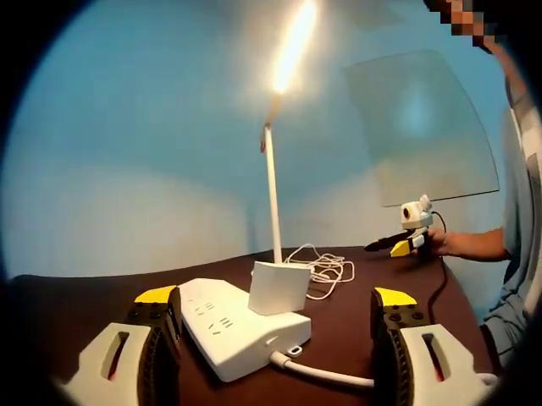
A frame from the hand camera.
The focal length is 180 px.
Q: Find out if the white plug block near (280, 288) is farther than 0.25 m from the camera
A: nope
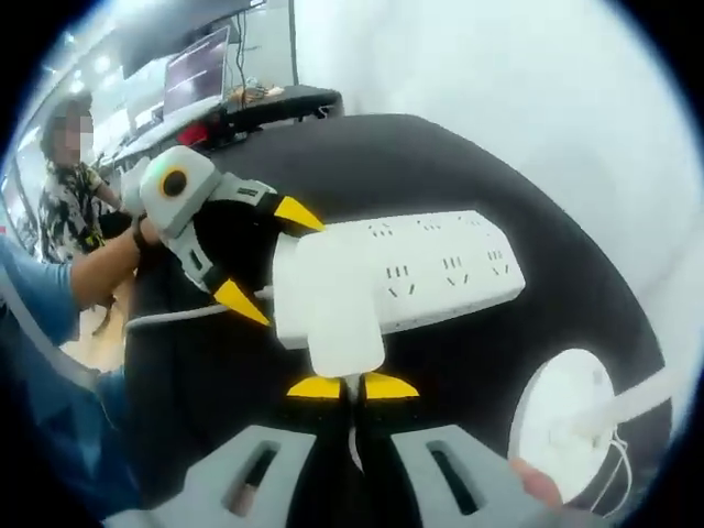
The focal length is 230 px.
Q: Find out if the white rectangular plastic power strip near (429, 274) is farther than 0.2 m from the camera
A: nope
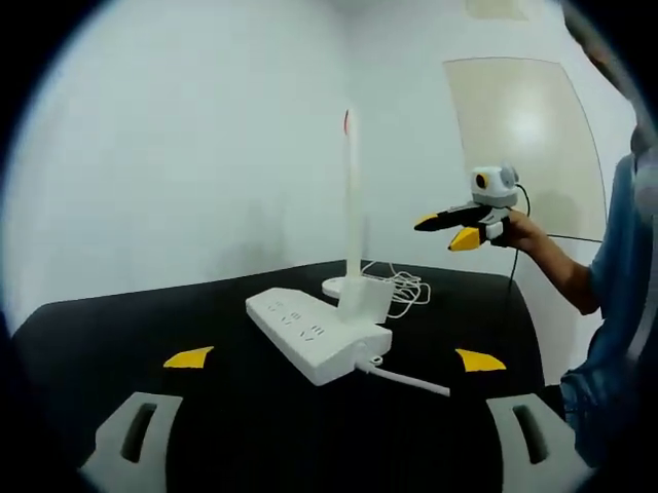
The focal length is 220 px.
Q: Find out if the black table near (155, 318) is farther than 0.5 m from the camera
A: nope
